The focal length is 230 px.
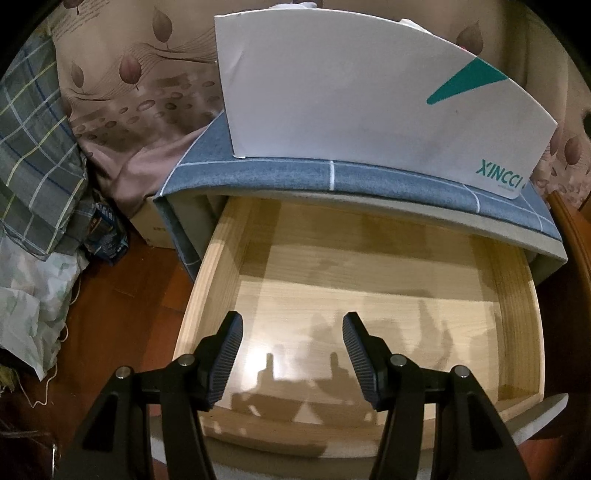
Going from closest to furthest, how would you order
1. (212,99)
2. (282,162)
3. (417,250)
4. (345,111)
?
(345,111) → (282,162) → (417,250) → (212,99)

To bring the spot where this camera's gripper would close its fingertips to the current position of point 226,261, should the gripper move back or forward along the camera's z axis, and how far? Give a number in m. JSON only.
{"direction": "forward", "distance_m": 0.093}

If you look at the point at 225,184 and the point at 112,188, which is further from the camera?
the point at 112,188

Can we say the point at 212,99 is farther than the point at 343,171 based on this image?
Yes

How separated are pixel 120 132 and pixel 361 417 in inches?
31.92

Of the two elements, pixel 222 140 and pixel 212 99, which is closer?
pixel 222 140

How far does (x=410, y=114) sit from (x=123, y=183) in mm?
669

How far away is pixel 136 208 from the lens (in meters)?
0.511

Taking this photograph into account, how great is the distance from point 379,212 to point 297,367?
0.175m

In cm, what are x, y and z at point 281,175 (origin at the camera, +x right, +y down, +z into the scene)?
(-0.8, -5.3, 15.0)

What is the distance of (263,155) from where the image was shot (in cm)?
17.2

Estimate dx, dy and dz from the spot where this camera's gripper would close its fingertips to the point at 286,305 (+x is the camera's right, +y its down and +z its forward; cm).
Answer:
(-0.7, 2.6, 12.8)

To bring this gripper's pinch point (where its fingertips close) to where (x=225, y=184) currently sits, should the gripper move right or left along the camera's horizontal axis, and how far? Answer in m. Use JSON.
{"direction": "left", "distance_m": 0.047}

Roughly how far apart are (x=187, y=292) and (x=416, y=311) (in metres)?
0.587

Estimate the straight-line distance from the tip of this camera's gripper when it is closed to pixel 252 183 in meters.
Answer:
0.090

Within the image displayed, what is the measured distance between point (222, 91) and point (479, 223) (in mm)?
227

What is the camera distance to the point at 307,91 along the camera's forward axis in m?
0.122

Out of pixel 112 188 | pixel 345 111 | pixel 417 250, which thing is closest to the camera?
pixel 345 111

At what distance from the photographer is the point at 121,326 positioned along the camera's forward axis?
54.2cm

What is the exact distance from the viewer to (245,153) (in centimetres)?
16.9

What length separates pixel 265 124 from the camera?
0.483 feet

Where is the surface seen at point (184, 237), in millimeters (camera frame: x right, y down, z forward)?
(-114, -16, 223)

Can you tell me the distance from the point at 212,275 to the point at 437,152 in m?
0.221

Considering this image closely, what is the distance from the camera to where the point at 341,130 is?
0.146 m

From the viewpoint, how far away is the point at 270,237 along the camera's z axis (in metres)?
0.308

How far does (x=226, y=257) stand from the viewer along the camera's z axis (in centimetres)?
22.5

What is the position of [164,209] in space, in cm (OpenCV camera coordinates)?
(-11.3, -3.9, 17.6)
